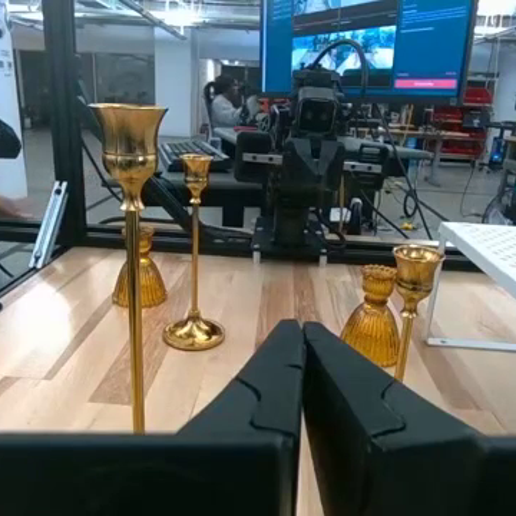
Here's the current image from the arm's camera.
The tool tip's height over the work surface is 18.9cm.
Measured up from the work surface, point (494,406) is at 0.0cm.
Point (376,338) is 2.5cm above the work surface.
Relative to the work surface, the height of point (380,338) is 2.5cm.
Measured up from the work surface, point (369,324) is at 3.7cm.
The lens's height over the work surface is 23.9cm.
